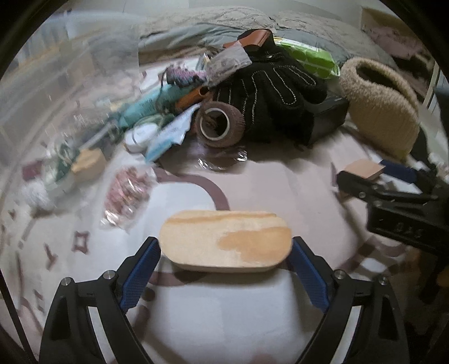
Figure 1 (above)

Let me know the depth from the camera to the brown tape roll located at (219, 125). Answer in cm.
15.0
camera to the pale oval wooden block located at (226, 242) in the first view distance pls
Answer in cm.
10.2
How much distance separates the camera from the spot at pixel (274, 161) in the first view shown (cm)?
16.9
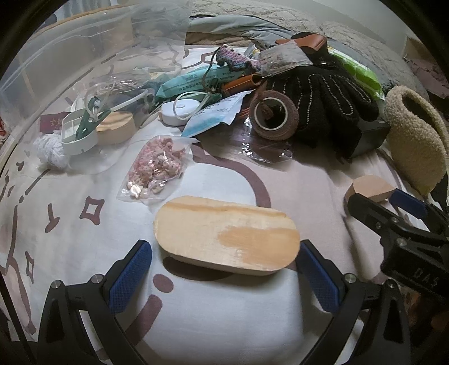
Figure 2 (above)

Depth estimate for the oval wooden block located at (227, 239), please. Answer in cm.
9.0
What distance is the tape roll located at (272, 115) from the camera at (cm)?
13.3
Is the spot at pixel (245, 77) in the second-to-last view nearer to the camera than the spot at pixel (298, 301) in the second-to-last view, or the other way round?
spot at pixel (298, 301) in the second-to-last view
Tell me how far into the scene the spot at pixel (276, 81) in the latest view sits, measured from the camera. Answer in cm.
16.2
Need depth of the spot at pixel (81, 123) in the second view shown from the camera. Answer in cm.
13.1
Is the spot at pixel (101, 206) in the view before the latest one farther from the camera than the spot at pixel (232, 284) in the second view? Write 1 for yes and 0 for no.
1
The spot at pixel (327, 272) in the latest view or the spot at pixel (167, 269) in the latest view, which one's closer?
spot at pixel (327, 272) in the latest view
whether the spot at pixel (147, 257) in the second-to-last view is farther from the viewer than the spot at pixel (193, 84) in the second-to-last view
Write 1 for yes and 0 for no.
0
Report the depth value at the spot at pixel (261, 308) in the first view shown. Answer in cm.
9.6
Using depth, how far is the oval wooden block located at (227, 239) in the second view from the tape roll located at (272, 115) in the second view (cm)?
10.8
